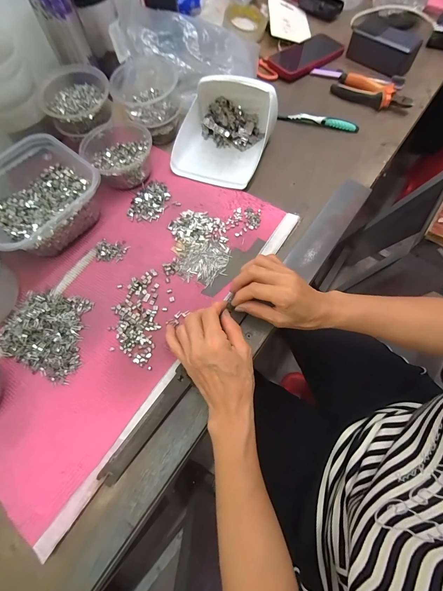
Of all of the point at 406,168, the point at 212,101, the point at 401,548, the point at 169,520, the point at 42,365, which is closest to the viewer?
the point at 401,548

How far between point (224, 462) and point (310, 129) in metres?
0.571

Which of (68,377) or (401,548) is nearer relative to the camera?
(401,548)

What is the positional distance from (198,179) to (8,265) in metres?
0.328

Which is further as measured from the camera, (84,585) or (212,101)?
(212,101)

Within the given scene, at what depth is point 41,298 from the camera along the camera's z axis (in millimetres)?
398

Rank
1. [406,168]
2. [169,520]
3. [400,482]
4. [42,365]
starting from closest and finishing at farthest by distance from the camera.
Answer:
1. [400,482]
2. [42,365]
3. [169,520]
4. [406,168]

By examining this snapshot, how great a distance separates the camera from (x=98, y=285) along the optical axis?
0.414m

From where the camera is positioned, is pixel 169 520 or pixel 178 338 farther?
pixel 169 520

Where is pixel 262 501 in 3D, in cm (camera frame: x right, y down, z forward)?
(4.1, 20.7, 27.9)

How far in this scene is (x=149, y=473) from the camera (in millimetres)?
327

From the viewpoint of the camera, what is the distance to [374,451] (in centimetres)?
33.6

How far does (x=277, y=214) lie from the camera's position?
44.6 cm

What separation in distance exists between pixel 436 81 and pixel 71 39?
0.695m

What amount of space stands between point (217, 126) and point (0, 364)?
1.694 feet

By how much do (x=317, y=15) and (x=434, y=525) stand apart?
95.6 cm

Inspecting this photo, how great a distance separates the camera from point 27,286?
1.366ft

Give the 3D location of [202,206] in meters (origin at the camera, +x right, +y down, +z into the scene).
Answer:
(-0.031, -0.148, 0.460)

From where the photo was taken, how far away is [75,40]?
1.582 feet

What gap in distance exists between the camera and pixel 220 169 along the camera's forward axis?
490 millimetres

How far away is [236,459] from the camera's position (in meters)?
0.280

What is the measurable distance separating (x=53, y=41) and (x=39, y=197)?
27.3 centimetres

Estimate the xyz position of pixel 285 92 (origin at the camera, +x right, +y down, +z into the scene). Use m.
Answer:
(0.133, -0.420, 0.576)
